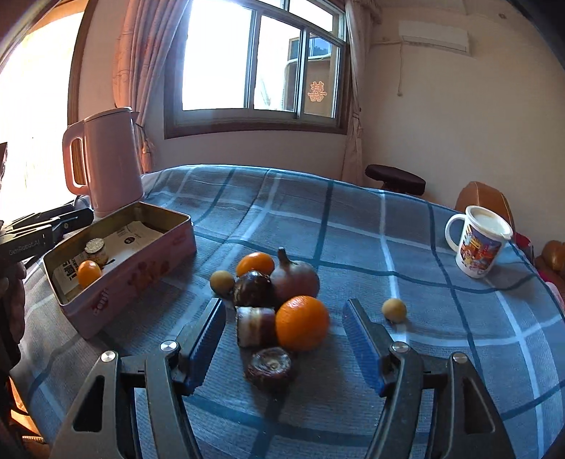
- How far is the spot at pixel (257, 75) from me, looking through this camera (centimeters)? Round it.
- 127 cm.
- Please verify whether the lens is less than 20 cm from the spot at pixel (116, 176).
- No.
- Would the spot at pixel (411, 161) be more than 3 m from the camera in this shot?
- No.
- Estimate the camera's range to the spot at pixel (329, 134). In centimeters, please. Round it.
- 200 cm.
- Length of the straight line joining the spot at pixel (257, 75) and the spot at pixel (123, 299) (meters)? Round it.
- 1.59 m.
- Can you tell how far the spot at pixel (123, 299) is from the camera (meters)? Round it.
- 0.18 m.
